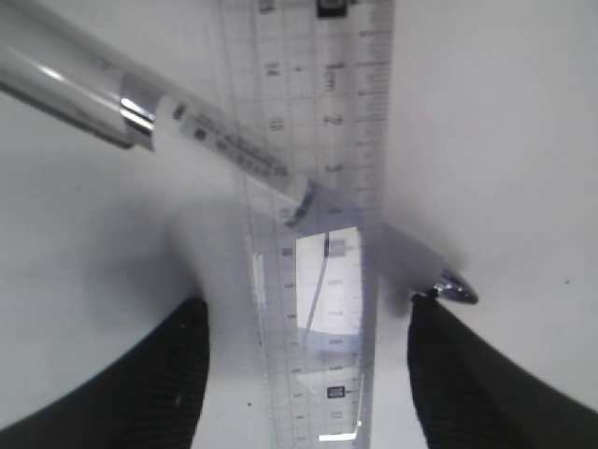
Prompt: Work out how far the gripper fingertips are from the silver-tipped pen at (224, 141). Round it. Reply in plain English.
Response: The straight-line distance between the gripper tips and the silver-tipped pen at (224, 141) is 6 centimeters.

